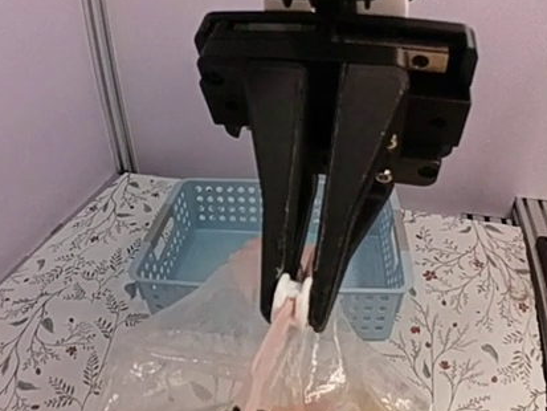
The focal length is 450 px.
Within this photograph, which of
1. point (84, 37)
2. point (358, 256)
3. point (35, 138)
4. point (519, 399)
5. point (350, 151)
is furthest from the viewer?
point (84, 37)

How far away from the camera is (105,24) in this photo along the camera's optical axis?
723 mm

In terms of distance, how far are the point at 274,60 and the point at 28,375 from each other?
0.466 meters

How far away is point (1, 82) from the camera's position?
54.9 centimetres

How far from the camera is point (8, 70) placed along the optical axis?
0.557 m

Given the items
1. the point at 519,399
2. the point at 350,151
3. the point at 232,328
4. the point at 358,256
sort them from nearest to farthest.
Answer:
the point at 350,151 → the point at 519,399 → the point at 232,328 → the point at 358,256

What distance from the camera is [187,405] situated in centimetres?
41.0

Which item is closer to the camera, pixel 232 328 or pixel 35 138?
pixel 232 328

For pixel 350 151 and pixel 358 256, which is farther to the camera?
pixel 358 256

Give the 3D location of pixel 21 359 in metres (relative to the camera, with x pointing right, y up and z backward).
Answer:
(-0.291, -0.183, -0.450)

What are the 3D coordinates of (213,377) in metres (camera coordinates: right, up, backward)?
(-0.059, -0.174, -0.434)

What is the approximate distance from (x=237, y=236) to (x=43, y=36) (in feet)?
1.438

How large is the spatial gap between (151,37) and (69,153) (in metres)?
0.245

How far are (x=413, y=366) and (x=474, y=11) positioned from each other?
0.482 meters

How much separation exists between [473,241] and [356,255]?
7.05 inches

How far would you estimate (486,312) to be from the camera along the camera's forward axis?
493 millimetres

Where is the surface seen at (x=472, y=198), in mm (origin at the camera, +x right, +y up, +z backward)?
(337, 12, -717)

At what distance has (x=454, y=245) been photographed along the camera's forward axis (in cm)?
60.4

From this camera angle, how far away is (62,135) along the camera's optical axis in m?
0.698

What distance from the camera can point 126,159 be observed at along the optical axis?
2.823 feet

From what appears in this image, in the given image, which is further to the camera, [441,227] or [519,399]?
[441,227]

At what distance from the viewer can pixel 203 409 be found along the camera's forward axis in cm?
40.5

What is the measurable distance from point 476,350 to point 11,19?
747 millimetres
